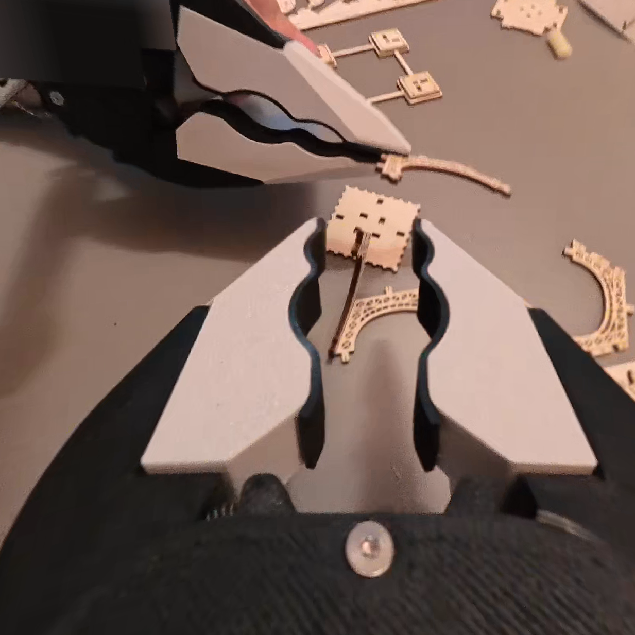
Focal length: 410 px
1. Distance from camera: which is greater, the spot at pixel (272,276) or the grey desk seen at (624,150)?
the grey desk seen at (624,150)
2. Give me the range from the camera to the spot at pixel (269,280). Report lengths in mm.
103 mm
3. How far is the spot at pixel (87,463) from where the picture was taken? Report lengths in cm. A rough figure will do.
7 cm
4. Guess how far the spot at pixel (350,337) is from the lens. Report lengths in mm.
201 mm
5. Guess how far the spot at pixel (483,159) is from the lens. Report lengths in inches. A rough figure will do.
9 in
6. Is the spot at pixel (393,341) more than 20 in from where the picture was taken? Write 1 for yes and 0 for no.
0
